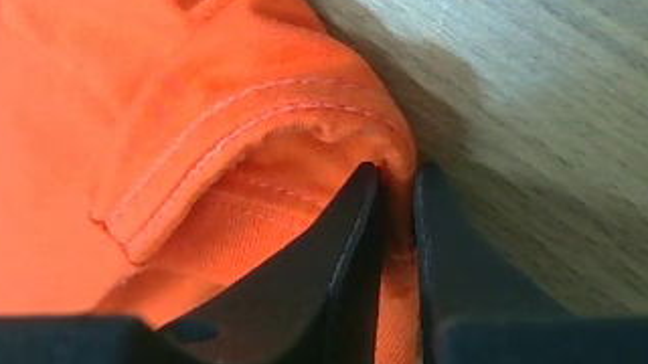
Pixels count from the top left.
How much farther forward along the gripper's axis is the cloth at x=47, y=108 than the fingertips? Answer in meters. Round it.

0.03

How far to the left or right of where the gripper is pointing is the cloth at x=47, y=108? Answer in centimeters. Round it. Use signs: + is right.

-8

